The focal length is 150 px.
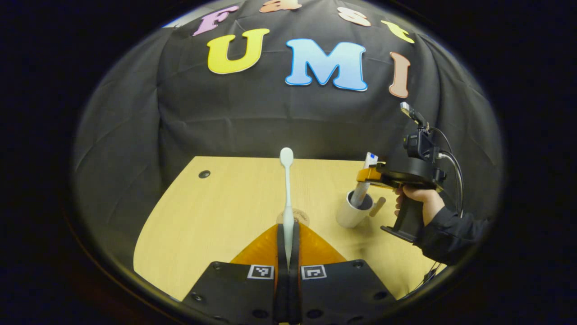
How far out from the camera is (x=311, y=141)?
848 millimetres

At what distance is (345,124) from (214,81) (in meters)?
0.833

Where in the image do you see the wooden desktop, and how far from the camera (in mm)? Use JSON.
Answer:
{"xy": [216, 212], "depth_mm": 406}

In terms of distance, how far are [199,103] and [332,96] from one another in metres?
0.807

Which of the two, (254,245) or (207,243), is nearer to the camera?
(254,245)

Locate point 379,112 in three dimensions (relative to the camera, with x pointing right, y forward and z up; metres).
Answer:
(0.547, 0.680, 0.356)

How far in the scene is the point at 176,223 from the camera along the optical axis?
328 millimetres

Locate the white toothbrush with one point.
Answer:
[287, 189]

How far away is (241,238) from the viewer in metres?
0.336

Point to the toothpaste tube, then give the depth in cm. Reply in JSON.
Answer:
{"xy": [359, 196], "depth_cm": 32.4}

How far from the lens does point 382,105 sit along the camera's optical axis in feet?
2.134

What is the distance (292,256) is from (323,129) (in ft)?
2.648

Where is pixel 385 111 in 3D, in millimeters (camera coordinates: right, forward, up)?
(589, 668, 363)

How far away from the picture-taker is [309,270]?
0.194ft

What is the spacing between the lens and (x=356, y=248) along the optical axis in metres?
0.305

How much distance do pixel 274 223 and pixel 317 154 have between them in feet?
2.001

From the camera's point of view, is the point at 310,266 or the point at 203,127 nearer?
the point at 310,266

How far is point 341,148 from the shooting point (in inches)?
33.55

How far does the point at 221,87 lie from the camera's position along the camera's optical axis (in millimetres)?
655

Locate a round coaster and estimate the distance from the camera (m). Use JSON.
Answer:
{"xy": [302, 218], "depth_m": 0.411}

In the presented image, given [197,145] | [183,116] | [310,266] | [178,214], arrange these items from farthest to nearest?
[197,145], [183,116], [178,214], [310,266]
